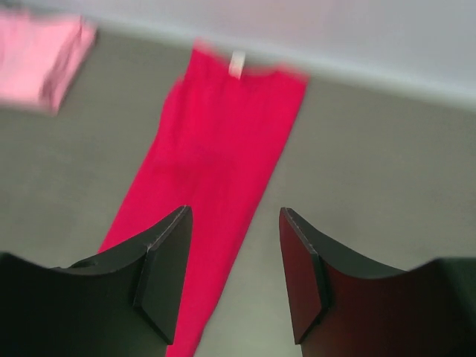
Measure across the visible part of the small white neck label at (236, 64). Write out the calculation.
Actual size ≈ 5.1 cm
Endpoints: (233, 76), (240, 51)
Size in pixels = √((240 - 233)² + (76 - 51)²) = 26 px
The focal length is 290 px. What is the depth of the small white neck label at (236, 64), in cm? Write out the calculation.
Distance from the camera = focal length × actual size / size in pixels = 290 × 5.1 / 26 = 56.9 cm
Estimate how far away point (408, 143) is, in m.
0.468
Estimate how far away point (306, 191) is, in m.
0.462
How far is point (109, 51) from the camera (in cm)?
60.8
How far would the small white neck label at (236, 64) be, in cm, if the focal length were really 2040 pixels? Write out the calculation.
Distance from the camera = focal length × actual size / size in pixels = 2040 × 5.1 / 26 = 400.2 cm
